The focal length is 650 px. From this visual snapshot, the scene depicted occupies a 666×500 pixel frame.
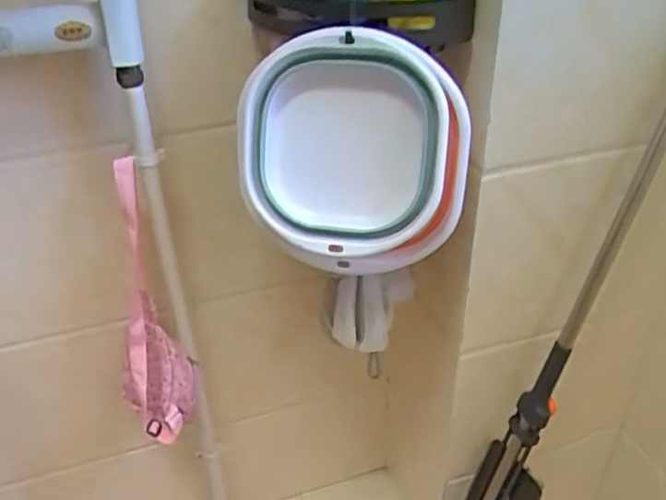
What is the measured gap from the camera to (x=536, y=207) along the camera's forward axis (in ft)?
2.68

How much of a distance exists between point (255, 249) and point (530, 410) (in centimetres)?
47.8

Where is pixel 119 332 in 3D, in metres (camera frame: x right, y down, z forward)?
(-0.338, 0.131, 1.037)

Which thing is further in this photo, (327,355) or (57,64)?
(327,355)

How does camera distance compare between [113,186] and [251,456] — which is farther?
[251,456]

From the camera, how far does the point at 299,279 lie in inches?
41.84

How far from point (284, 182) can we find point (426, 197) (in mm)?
172

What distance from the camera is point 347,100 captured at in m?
0.74

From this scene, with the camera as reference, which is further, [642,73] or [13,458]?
[13,458]

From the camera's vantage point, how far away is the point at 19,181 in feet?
2.86

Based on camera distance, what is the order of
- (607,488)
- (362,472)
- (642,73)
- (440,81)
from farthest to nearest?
(362,472), (607,488), (642,73), (440,81)

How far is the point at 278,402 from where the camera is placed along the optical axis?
1235mm

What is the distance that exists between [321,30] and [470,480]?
31.19 inches

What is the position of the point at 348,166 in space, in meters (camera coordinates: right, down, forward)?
(0.018, -0.100, 0.785)

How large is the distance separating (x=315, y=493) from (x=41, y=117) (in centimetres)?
95.4

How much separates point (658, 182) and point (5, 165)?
0.84m

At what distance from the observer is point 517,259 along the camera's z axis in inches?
33.73

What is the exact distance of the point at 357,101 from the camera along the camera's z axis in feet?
2.41

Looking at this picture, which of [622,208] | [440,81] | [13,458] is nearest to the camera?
[440,81]

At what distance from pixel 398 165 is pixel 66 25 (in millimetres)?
396

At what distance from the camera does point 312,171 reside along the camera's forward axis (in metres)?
0.78

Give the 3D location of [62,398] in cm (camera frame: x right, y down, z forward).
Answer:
(-44.6, 24.6, 107.9)

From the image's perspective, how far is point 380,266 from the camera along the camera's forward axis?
2.657 ft
